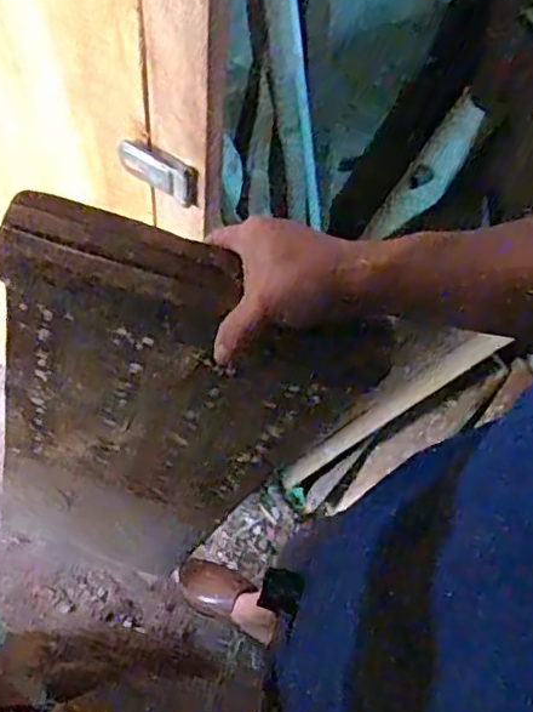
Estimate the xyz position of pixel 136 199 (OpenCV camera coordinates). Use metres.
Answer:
(-0.162, -0.183, 0.854)

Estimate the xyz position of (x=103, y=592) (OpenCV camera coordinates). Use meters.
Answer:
(-0.374, 0.542, 1.486)

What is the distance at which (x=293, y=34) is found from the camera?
137.4cm

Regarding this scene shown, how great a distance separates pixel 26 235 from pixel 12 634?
116.7cm

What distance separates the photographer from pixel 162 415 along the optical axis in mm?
698

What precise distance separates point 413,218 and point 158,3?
0.966 m

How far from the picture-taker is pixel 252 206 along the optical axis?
160.5 cm

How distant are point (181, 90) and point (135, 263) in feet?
0.877

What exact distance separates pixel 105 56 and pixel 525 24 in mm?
781

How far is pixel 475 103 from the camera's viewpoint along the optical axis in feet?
4.441

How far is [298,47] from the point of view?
1.408 metres

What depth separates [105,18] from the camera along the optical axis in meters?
0.696

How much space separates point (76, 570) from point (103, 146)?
103.5 cm

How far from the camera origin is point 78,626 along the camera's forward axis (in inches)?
55.52

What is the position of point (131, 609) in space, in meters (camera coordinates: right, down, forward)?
(-0.307, 0.574, 1.468)

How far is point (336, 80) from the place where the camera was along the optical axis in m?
1.604

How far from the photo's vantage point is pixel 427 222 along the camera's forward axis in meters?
1.530
